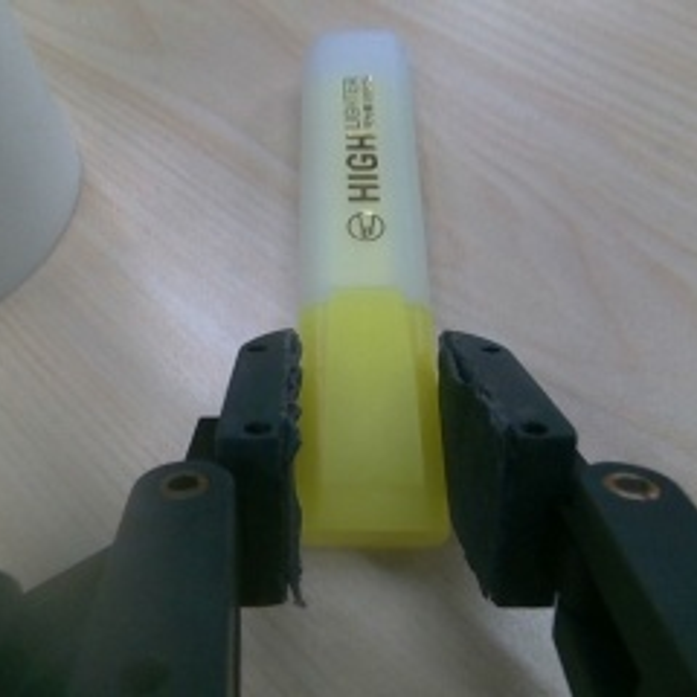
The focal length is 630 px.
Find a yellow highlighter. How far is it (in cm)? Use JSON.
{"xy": [370, 480], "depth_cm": 8.8}
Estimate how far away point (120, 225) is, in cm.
14.5
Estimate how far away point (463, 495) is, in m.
0.084
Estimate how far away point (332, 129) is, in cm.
13.1
